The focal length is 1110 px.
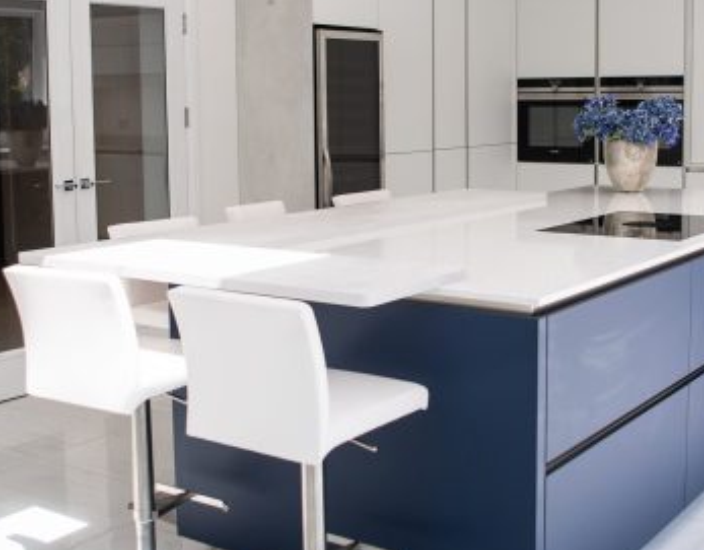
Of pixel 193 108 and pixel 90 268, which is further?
pixel 193 108

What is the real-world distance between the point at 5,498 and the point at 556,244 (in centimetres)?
215

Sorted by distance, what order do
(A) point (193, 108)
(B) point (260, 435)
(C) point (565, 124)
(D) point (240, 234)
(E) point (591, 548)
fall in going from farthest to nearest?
(C) point (565, 124) > (A) point (193, 108) > (D) point (240, 234) > (E) point (591, 548) > (B) point (260, 435)

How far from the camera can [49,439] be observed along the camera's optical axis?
4720 millimetres

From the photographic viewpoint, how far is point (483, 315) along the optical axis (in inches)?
108

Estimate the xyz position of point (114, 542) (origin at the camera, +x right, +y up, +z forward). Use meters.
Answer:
(-0.75, -0.85, 3.61)

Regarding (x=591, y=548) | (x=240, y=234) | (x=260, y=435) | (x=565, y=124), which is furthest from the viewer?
(x=565, y=124)

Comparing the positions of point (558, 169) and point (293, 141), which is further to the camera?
point (558, 169)

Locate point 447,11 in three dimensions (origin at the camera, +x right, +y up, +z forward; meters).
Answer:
(0.63, 1.73, 7.22)

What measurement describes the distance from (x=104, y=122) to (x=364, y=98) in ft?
5.19

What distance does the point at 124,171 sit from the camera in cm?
586

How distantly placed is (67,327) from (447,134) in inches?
193

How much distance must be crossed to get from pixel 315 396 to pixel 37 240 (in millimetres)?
3448

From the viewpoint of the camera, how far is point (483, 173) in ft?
25.6

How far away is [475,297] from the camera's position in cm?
273

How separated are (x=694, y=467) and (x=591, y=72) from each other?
4562 mm

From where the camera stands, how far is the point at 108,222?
578 cm

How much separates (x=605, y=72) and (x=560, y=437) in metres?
5.33

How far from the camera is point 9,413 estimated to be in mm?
5187

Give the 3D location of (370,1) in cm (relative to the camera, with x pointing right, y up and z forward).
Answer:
(11, 161, 648)

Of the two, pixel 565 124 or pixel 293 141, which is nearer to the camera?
pixel 293 141

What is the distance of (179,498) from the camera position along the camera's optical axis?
3.17 metres

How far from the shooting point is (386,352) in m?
2.94
